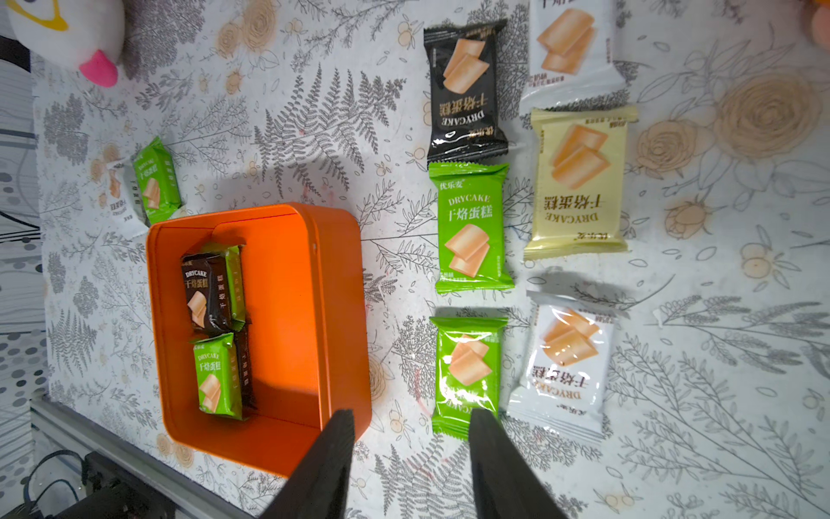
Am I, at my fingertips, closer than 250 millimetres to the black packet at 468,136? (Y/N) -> Y.
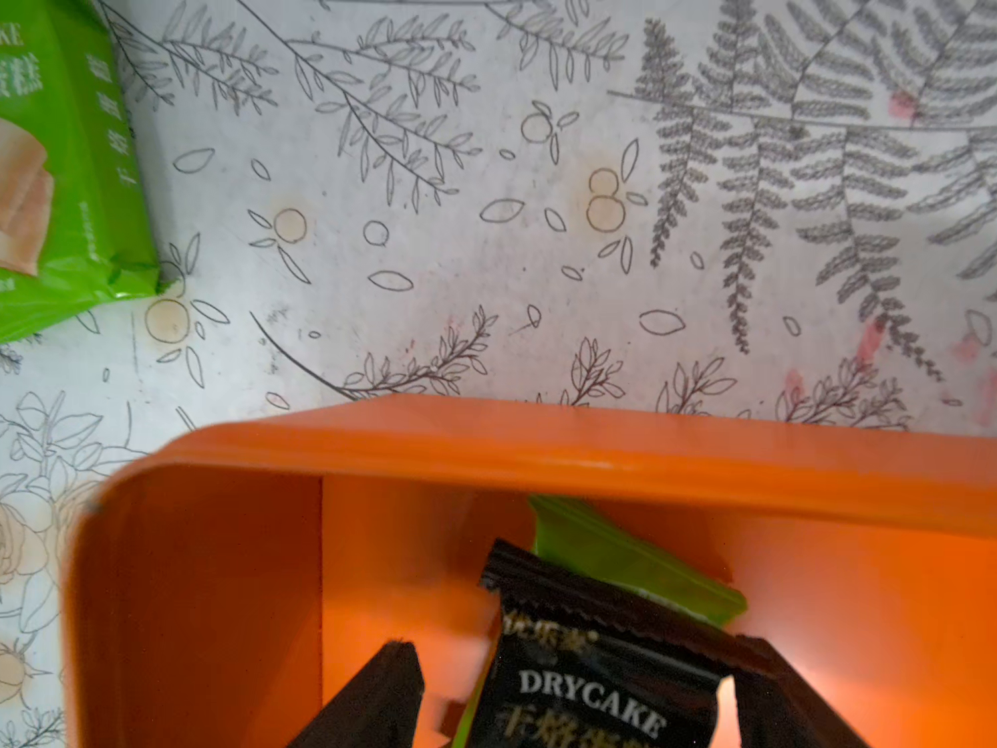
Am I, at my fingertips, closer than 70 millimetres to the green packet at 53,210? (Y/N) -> N.
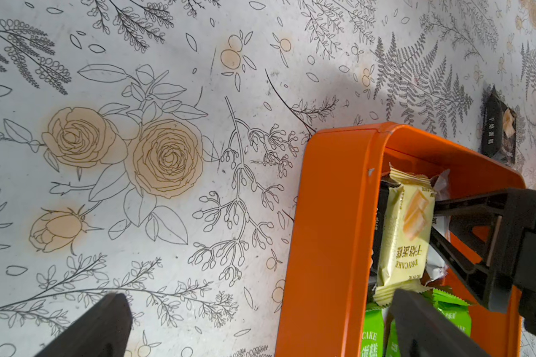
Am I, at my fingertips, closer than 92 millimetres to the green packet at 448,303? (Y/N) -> N.
